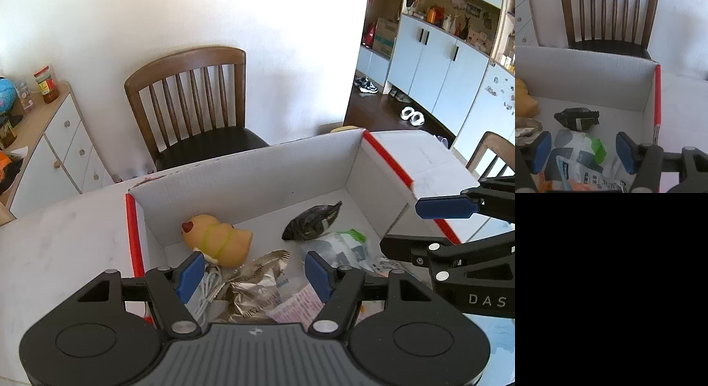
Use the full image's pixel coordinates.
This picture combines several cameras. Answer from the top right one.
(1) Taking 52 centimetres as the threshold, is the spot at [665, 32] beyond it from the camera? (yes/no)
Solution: Yes
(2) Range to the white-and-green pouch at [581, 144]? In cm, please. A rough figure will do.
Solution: 23 centimetres
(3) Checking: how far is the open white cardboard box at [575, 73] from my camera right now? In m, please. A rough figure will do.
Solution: 0.28 metres
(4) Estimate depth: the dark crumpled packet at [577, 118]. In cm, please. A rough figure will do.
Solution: 25 centimetres
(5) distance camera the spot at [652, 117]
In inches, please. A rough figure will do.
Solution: 8 inches
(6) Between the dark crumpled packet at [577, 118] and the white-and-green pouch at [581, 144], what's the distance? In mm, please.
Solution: 35 millimetres
